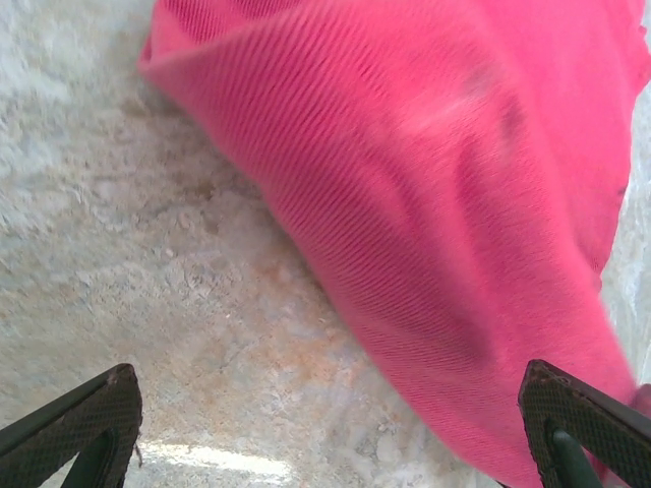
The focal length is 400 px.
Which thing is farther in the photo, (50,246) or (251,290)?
(251,290)

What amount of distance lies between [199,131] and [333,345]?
9.9cm

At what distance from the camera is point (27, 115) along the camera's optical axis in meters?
0.114

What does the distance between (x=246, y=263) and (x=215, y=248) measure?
0.043ft

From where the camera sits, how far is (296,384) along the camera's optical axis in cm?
15.8

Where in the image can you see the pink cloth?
[437,183]

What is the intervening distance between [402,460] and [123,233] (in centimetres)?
15.7

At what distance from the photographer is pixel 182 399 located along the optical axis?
133 millimetres

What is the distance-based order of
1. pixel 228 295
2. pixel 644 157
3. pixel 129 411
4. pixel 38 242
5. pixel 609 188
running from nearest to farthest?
pixel 129 411 < pixel 38 242 < pixel 228 295 < pixel 609 188 < pixel 644 157

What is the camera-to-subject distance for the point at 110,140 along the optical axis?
0.125m

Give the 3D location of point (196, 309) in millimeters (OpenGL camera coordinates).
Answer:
(-44, -21, -138)

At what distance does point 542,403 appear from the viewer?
0.085 m

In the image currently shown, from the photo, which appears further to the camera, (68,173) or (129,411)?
(68,173)

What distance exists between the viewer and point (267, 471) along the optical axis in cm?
14.8

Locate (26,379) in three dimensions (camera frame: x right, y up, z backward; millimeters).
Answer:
(-83, -37, -110)

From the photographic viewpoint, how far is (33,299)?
0.367 ft

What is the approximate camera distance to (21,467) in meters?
0.061
